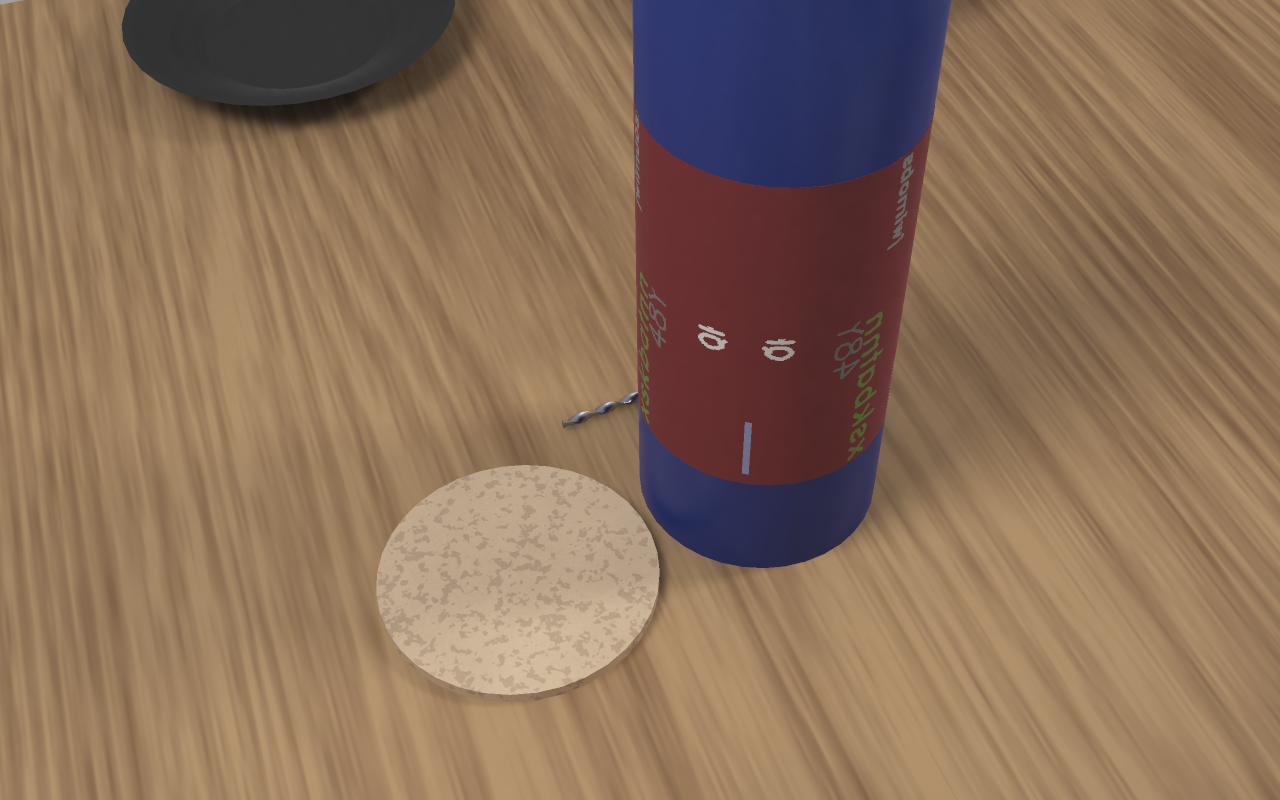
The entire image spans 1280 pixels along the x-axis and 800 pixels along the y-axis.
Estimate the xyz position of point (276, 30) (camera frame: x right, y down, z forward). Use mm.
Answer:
(-158, -160, 669)

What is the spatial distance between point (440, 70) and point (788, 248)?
318 mm

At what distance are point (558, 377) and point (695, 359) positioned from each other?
121 millimetres

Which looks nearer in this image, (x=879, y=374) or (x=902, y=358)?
(x=879, y=374)

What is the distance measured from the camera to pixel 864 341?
0.414 meters

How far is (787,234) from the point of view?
0.376 metres

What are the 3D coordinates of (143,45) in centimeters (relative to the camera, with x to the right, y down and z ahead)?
(-20.6, -14.7, 64.1)

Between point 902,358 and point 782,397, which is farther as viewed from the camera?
point 902,358

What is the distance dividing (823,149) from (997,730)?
18.0cm

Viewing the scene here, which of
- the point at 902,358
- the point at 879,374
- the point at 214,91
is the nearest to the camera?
the point at 879,374

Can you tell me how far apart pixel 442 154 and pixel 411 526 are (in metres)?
0.192

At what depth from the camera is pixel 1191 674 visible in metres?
0.448

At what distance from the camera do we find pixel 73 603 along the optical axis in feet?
1.538

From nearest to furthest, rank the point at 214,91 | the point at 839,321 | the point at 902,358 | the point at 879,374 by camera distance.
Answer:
the point at 839,321 < the point at 879,374 < the point at 902,358 < the point at 214,91

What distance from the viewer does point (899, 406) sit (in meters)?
0.521

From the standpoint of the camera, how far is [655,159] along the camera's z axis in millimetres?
382

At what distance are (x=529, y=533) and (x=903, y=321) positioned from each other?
0.528 feet

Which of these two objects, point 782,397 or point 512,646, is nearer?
point 782,397

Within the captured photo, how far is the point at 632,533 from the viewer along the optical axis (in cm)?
48.0

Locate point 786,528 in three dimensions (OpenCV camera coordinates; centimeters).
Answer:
(4.4, 3.8, 46.2)

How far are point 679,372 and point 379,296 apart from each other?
173mm

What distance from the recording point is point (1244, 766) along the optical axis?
0.427m

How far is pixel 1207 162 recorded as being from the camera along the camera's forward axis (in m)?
0.608
